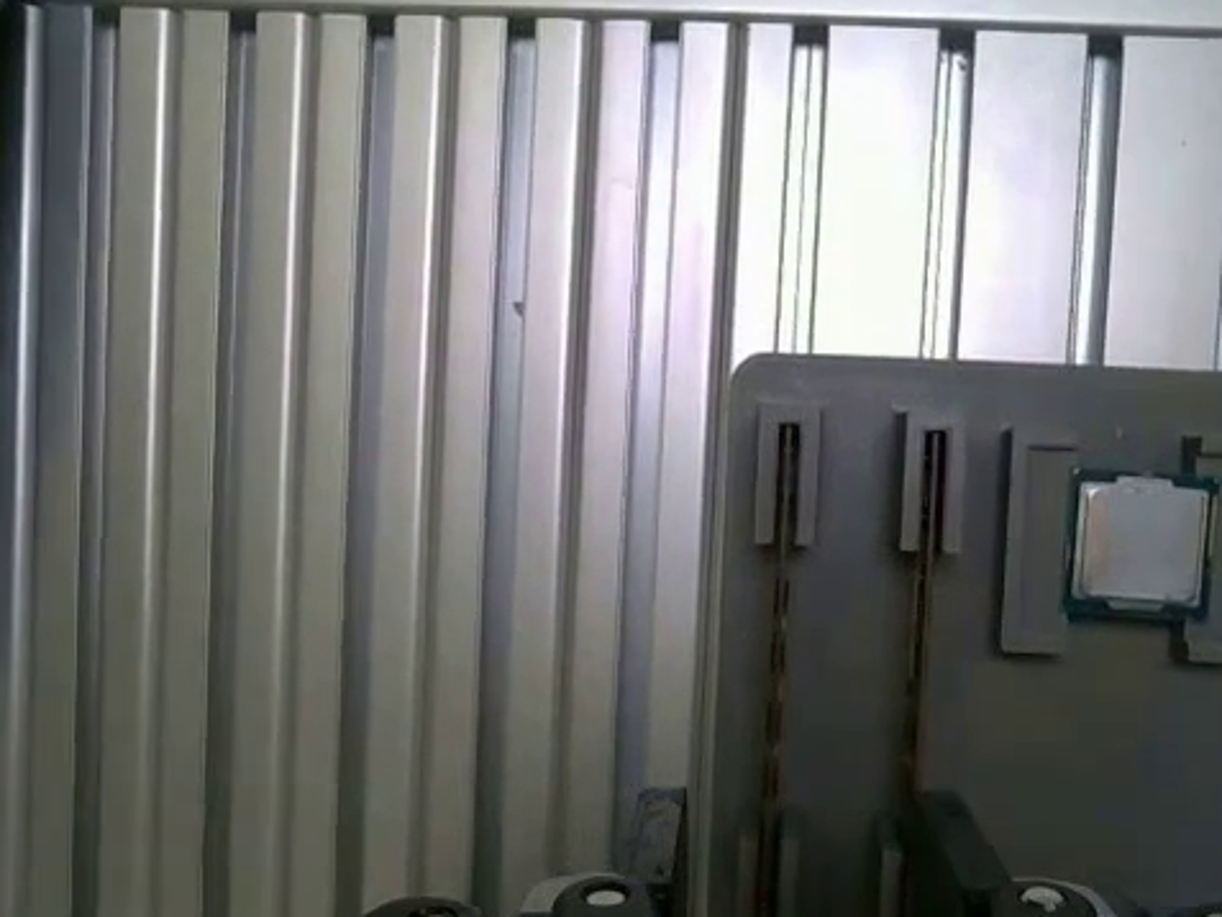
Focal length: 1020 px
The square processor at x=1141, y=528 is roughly 3.4 cm across.
